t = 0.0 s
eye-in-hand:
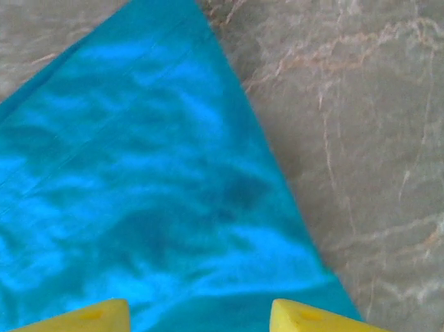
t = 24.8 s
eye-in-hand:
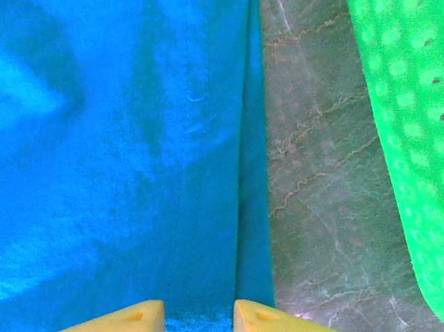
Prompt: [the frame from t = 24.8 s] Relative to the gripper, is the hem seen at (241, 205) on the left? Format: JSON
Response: {"answer": false}

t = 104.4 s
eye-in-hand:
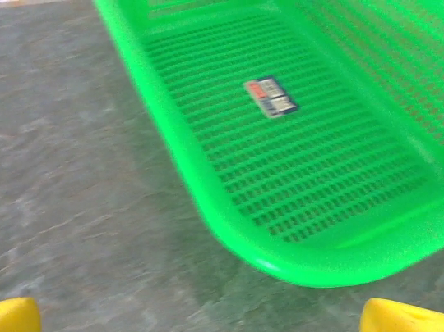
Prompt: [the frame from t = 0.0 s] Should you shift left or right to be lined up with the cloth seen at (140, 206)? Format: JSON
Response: {"answer": "left"}

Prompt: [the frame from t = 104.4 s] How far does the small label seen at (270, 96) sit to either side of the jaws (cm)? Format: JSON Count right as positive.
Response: {"right_cm": 6.9}

